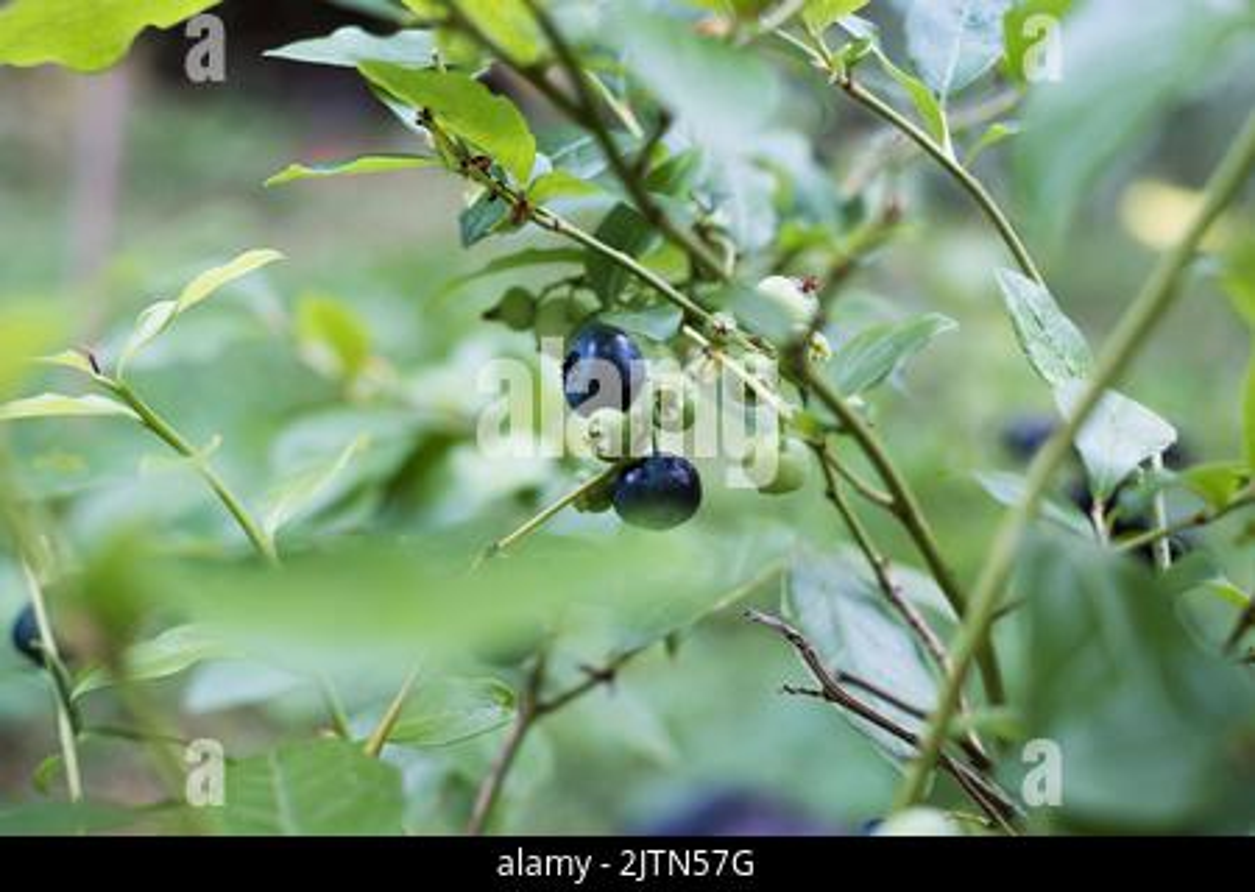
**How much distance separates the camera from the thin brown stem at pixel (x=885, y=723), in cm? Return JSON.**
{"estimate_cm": 31}

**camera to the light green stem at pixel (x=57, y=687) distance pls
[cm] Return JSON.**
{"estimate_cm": 34}

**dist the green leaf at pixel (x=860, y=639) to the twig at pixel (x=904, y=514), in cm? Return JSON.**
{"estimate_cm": 4}

